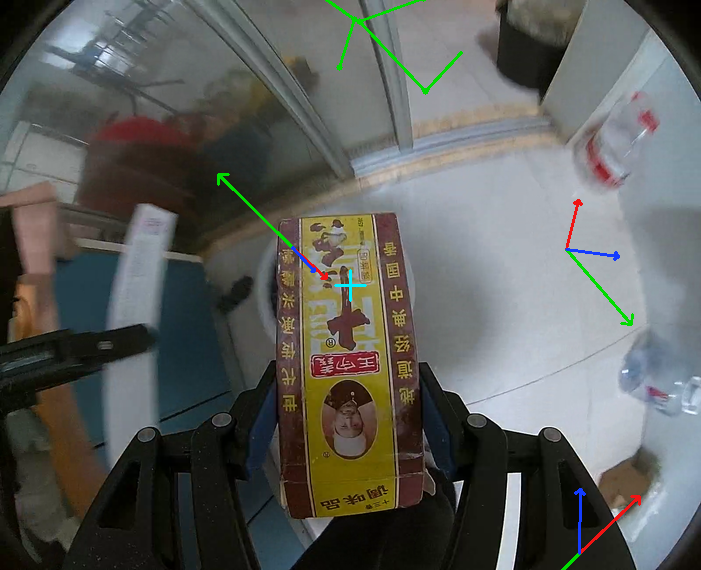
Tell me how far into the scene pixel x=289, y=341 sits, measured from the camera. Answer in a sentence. Seen from the camera, pixel x=289, y=341 lies at a depth of 10.8 centimetres.
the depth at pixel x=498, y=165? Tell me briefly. The picture puts pixel x=498, y=165 at a depth of 50.8 centimetres.
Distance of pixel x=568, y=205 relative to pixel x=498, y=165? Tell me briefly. The 3D distance between pixel x=498, y=165 and pixel x=568, y=205 comes to 20.2 centimetres.
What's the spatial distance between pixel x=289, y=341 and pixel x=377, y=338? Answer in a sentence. A straight line from pixel x=289, y=341 to pixel x=377, y=338 would be 3.6 centimetres long.
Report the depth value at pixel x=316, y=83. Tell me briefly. In camera coordinates, pixel x=316, y=83 has a depth of 34.0 centimetres.
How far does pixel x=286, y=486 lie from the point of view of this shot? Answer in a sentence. Relative to the camera, pixel x=286, y=486 sits at a depth of 8.7 centimetres.
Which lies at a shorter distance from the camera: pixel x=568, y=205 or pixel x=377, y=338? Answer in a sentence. In this photo, of pixel x=568, y=205 and pixel x=377, y=338, the one closer to the camera is pixel x=377, y=338.
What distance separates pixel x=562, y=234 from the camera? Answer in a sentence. Seen from the camera, pixel x=562, y=234 lies at a depth of 47.3 centimetres.
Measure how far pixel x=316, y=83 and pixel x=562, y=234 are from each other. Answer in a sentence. Measured in 3D, the distance from pixel x=316, y=83 to pixel x=562, y=234 is 60.0 centimetres.
